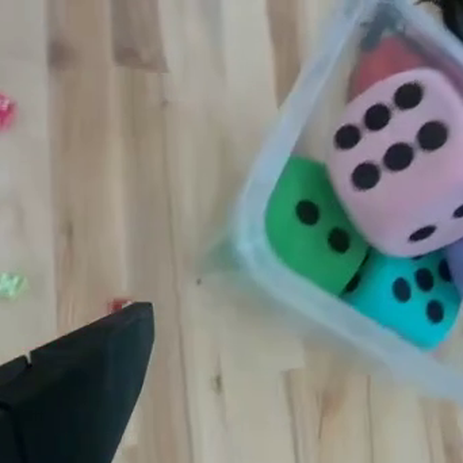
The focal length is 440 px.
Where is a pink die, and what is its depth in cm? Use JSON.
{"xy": [416, 168], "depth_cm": 22.2}
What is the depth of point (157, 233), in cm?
31.1
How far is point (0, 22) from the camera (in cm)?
28.7
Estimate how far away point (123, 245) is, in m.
0.299
